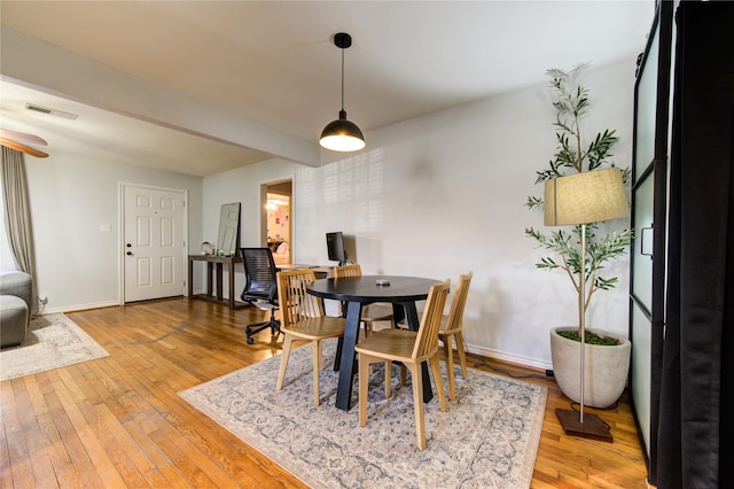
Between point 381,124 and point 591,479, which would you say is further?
point 381,124

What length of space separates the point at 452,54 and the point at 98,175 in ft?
18.6

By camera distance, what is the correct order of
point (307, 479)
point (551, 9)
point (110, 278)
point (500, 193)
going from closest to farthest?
point (307, 479), point (551, 9), point (500, 193), point (110, 278)

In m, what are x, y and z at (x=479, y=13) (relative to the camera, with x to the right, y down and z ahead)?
(0.69, -1.41, 1.82)

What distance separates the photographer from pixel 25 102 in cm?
284

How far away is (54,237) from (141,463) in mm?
4813

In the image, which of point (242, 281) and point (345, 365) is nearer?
point (345, 365)

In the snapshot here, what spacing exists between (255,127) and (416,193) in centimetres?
201

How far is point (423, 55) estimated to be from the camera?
2.23 metres

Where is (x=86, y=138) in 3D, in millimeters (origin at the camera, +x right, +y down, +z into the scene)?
(-3666, -1387, 3902)

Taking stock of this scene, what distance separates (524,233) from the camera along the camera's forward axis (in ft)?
8.79

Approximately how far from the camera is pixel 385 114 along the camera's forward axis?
10.7 feet

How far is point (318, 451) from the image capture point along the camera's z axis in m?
1.57

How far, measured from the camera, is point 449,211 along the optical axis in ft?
10.1

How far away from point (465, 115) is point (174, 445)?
3.42 m

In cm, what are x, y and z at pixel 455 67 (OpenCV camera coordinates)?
(71, -141, 238)

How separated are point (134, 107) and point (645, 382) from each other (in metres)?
4.08

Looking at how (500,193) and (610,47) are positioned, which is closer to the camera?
(610,47)

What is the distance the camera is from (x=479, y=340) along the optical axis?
9.61 ft

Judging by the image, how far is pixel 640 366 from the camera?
1.85 m

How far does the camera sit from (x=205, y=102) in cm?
297

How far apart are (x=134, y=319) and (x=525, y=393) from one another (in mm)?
4862

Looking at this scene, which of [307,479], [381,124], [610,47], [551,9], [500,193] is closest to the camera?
[307,479]
